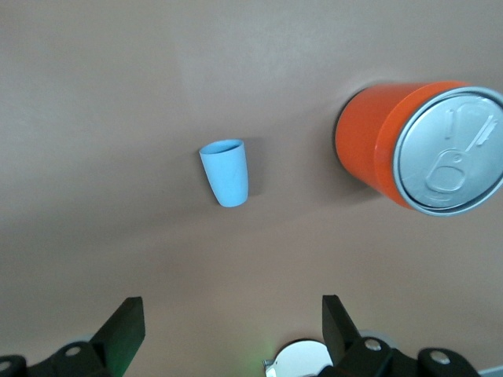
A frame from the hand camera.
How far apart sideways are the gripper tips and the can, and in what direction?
right 225 millimeters
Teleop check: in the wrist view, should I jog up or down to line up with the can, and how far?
up 92 millimeters
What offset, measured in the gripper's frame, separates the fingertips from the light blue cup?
left 34 millimeters, up 74 millimeters, forward 350 millimeters
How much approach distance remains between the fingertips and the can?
224 millimeters
